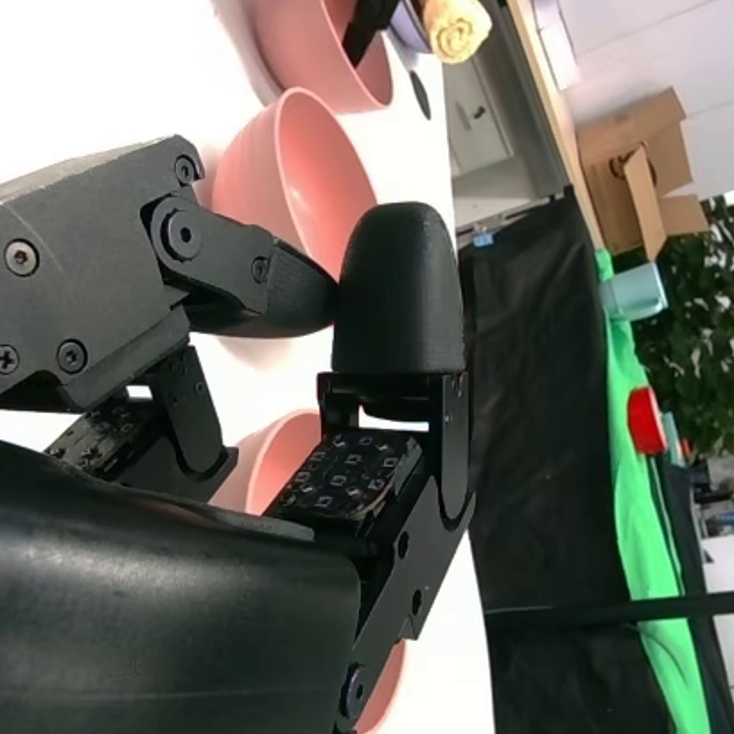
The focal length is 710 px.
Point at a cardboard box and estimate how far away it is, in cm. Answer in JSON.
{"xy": [634, 158], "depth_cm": 205.9}
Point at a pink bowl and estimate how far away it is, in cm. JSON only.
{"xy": [304, 2], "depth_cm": 41.4}
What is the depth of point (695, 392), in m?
3.291
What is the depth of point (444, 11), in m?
0.694
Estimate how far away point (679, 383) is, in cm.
333.4
